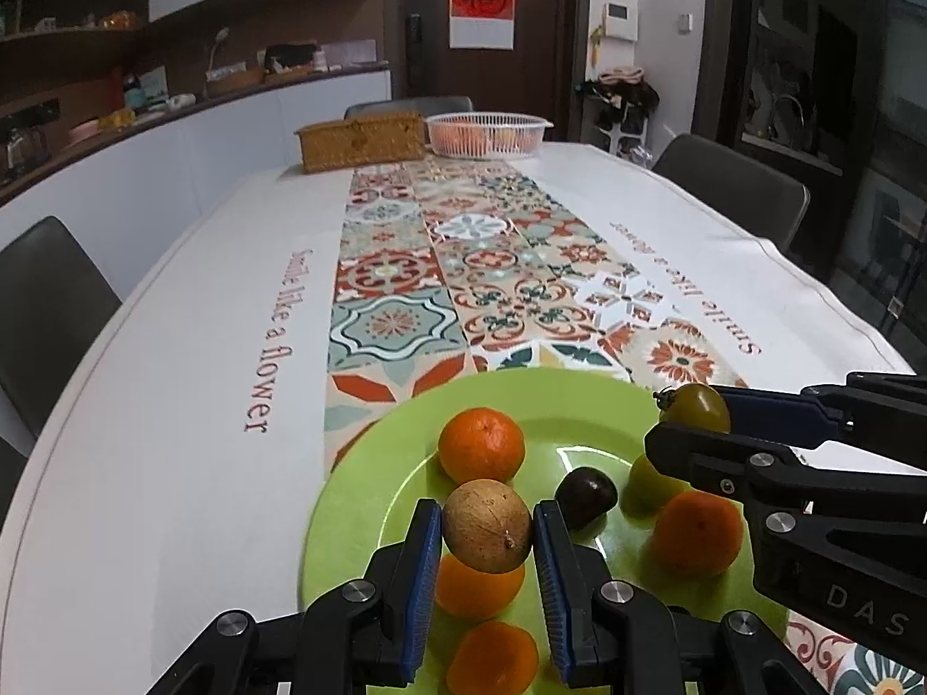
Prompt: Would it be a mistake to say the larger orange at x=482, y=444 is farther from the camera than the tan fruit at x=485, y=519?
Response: No.

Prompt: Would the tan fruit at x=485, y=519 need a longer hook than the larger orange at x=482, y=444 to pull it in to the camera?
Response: No.

